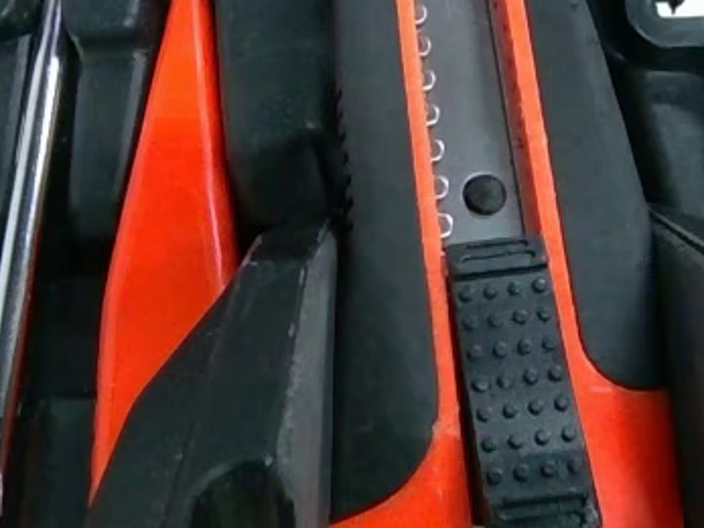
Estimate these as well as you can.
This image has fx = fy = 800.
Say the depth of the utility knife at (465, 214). 95 millimeters
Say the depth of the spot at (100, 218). 102 millimeters
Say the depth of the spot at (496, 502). 84 millimeters
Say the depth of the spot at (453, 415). 83 millimeters
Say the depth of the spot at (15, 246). 101 millimeters
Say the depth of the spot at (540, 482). 82 millimeters
